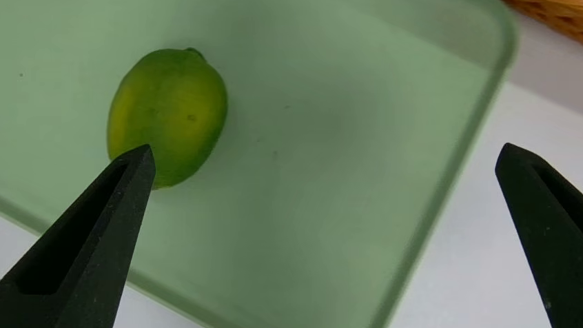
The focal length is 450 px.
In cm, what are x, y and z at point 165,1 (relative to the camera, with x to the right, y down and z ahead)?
(-8.7, -11.3, 31.1)

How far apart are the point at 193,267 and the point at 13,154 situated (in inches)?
5.74

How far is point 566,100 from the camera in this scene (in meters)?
0.295

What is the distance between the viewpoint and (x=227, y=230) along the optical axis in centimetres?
28.8

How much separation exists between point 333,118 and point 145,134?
0.122 m

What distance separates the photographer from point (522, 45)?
0.989ft

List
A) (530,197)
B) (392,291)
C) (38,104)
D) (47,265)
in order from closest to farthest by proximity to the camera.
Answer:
(47,265) → (530,197) → (392,291) → (38,104)

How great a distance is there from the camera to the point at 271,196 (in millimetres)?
290

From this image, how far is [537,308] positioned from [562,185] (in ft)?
0.724

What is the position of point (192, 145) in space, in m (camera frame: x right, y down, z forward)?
(-0.054, -0.010, 0.244)

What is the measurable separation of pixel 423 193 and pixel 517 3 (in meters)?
0.137

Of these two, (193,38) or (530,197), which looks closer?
(530,197)

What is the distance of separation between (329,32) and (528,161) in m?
0.219

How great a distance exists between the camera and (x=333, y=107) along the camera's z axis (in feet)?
0.973

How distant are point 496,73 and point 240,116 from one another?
0.558 ft

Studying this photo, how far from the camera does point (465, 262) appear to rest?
282 mm

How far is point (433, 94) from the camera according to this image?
29.6 centimetres

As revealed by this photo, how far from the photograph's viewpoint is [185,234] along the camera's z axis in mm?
288

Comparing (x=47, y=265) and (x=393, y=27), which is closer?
(x=47, y=265)

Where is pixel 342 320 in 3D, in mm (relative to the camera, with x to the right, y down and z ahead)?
(32, 98, 278)

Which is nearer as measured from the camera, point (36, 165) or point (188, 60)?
point (188, 60)

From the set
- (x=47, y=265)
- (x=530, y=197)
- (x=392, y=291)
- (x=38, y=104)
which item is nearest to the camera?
(x=47, y=265)

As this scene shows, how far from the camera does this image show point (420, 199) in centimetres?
28.6
